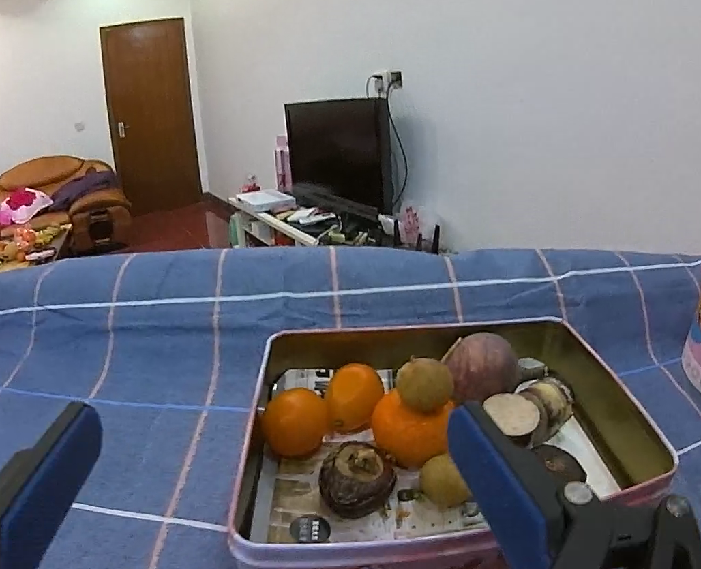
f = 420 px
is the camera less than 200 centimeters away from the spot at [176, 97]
No
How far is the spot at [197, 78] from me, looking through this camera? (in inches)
Around 147.8 inches
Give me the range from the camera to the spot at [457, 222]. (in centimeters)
Around 147.5 centimeters
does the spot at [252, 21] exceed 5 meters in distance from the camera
No
